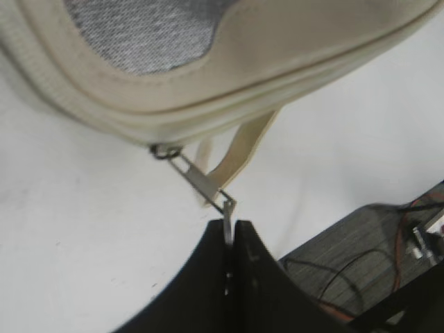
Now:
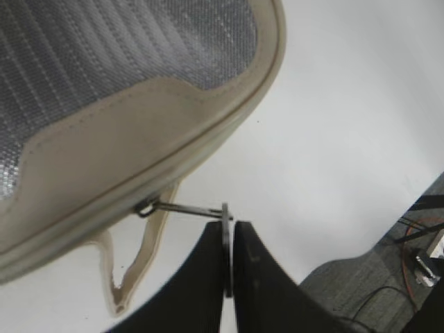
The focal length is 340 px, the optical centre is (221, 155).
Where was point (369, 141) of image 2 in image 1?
[442, 99]
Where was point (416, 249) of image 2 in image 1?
[416, 221]
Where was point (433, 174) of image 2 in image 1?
out of view
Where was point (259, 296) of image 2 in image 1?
on the gripper
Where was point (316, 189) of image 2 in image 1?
[382, 135]
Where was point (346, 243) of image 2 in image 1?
[396, 192]
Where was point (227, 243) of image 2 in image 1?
on the gripper
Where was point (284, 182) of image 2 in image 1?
[354, 122]
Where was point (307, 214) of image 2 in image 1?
[368, 158]
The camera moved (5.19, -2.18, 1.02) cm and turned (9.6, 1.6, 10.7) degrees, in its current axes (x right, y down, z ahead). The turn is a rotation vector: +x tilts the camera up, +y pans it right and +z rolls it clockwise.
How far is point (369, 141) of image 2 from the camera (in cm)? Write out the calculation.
In image 1: (442, 99)
Lens distortion: small
Without the rotation = (442, 99) rotated by (-9.6, -1.6, -10.7) degrees = (416, 119)
Parallax in x = 416 - 369 = 47 px
Pixels from centre = 416 - 221 = 195 px
Depth = (focal length · move right - pixels from centre · move ahead) / parallax = (340 · 5.19 - 195 · 1.02) / 47 = (1764.6 - 198.9) / 47 = 1565.7 / 47 = 33.3 cm
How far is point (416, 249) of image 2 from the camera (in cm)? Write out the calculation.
In image 1: (416, 221)
Lens distortion: small
Without the rotation = (416, 221) rotated by (-9.6, -1.6, -10.7) degrees = (425, 242)
Parallax in x = 425 - 416 = 9 px, too small to triangulate
Estimated depth ≈ 180.6 cm
